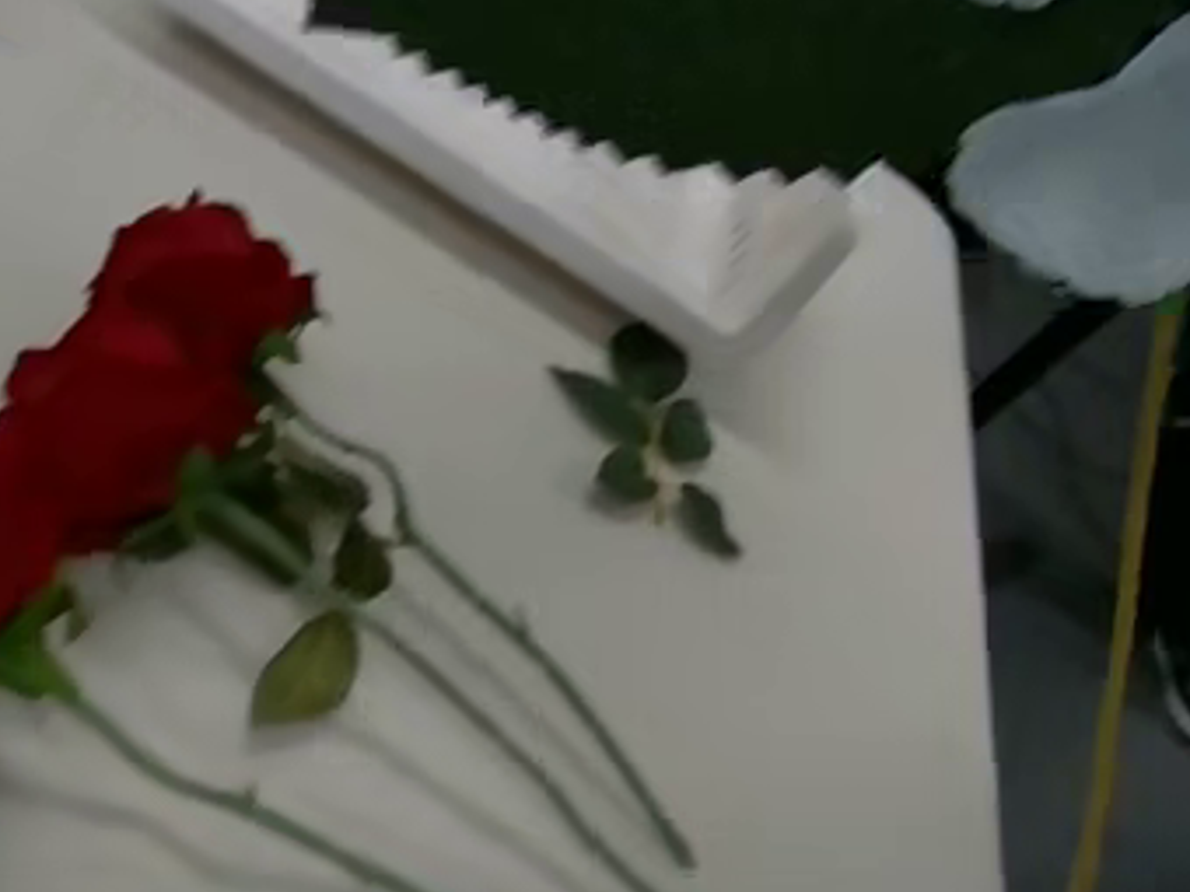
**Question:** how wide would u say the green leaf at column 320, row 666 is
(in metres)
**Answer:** 0.027m

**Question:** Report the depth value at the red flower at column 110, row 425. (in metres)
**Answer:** 0.411m

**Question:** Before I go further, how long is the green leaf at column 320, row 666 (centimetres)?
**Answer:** 4.6cm

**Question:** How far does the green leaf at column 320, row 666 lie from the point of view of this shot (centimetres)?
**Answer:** 46.3cm

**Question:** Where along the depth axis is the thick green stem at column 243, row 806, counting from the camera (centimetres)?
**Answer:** 43.1cm

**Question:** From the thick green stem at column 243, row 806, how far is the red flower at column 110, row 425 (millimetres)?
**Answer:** 125mm

